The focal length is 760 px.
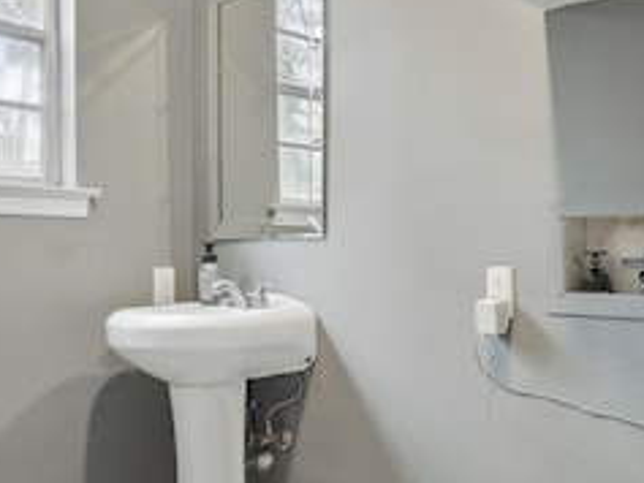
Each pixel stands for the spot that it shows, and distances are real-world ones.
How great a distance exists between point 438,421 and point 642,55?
38.5 inches

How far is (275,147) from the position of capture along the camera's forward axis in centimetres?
233

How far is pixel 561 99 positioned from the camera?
1.62 meters

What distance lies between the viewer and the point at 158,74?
2.56 meters

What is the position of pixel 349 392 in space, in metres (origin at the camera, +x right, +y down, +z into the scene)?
(0.09, 0.42, 2.09)

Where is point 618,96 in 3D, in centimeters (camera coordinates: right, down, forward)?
(62, -30, 152)

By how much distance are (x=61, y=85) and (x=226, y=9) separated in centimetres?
55

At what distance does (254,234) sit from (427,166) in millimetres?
704

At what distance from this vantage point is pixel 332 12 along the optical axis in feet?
7.13

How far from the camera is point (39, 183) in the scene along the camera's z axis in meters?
2.38

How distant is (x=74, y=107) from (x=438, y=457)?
4.80 feet

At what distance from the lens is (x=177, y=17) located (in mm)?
2611

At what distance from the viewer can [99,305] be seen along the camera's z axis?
2.42 m

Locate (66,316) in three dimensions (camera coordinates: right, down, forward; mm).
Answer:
(-725, 226, 2357)

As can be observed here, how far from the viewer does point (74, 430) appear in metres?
2.37

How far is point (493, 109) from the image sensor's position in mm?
1761

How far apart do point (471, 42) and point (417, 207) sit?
16.6 inches
